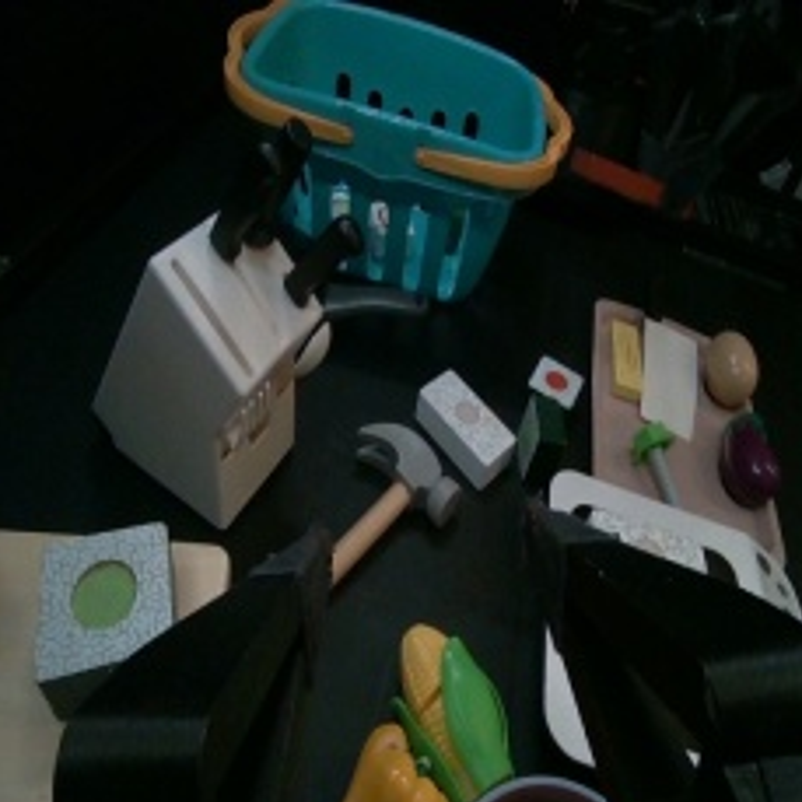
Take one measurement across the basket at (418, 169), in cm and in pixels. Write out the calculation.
Physical size: about 24.2 cm
Opposite edges: (224, 82), (517, 199)
Size in the image = sqrt((517 - 224)^2 + (199 - 82)^2) = 315 px
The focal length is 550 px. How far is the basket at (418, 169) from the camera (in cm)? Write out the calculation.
Depth = focal length * physical size / size in the image = 550 * 24.2 / 315 = 42.3 cm
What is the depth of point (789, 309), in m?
0.69
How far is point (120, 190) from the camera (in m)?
0.54
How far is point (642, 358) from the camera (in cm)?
55.7
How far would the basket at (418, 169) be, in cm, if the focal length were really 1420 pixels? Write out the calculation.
Depth = focal length * physical size / size in the image = 1420 * 24.2 / 315 = 109.1 cm
